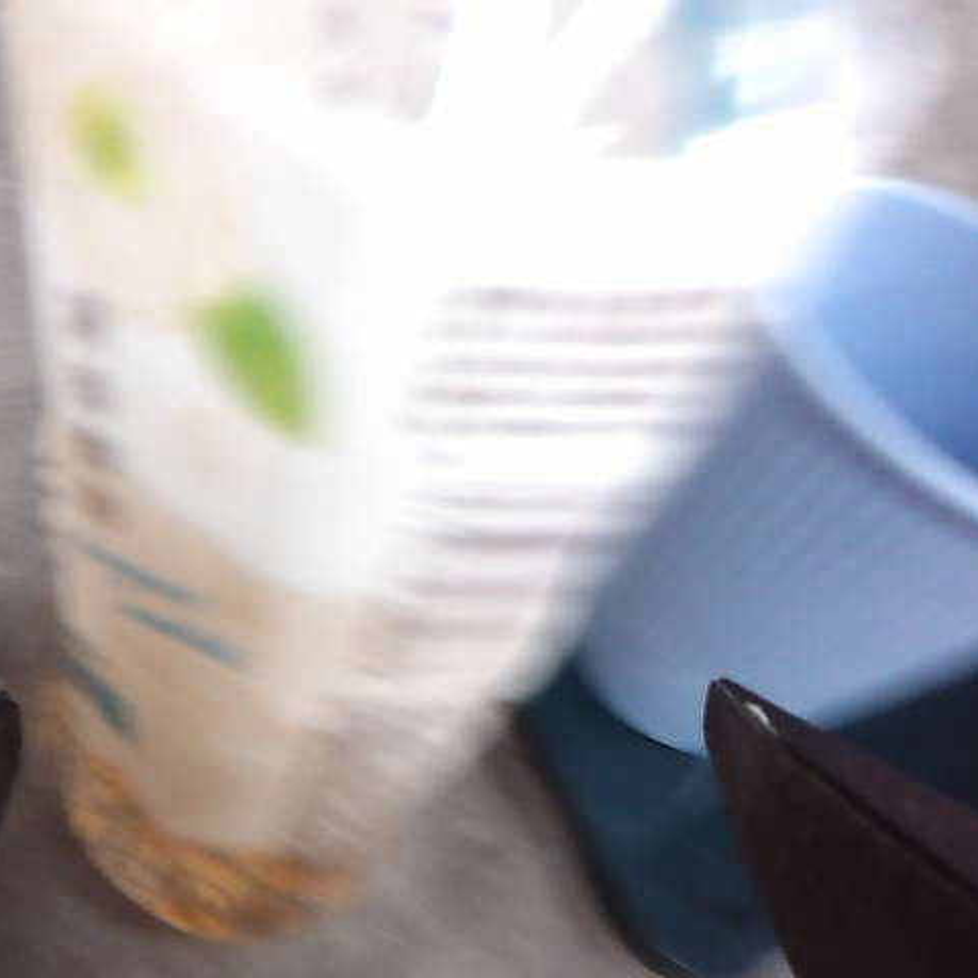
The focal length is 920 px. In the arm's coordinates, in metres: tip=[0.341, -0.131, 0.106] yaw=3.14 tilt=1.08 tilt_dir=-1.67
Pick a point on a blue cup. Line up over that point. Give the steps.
Blue cup: at (820, 569)
Going straight down, the gripper lands at: (300, 903)
Gap right in the image ≈ 0.074 m
Gap up in the image ≈ 0.032 m
Image right, in the arm's axes = (cos(yaw), sin(yaw)) = (cos(3.14), sin(3.14)) = (-1.000, 0.002)
Image up, in the arm's axes = (-sin(yaw), cos(yaw)) = (-0.002, -1.000)
Move = gap right × image right + gap up × image up = 0.074 × (-1.000, 0.002) + 0.032 × (-0.002, -1.000) = (-0.074, -0.032) m
New position = tip + move = (0.341, -0.131) + (-0.074, -0.032) = (0.267, -0.163) m
Distance to move = √((-0.074)² + (-0.032)²) = 0.081 m
Already lined up (within 0.02 m)? 0.081 ≥ 0.02, so no
